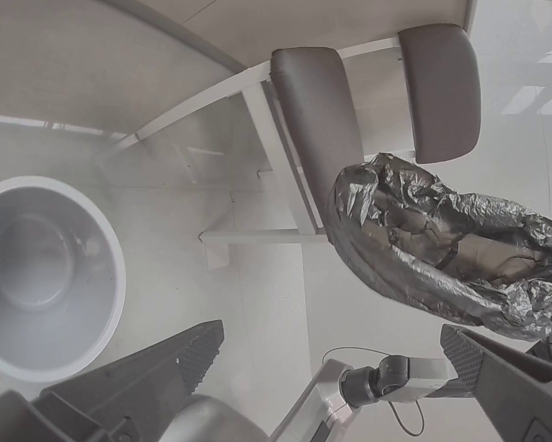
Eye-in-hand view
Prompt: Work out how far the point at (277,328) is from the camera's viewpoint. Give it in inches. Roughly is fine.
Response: 41 in.

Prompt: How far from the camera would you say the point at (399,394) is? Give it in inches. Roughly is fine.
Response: 14 in.

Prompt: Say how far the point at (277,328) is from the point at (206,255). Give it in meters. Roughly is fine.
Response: 0.54 m.

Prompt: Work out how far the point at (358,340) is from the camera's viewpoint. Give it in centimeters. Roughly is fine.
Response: 111 cm.

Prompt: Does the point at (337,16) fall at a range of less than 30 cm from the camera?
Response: No.

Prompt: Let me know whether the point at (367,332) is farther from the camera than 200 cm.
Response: No.

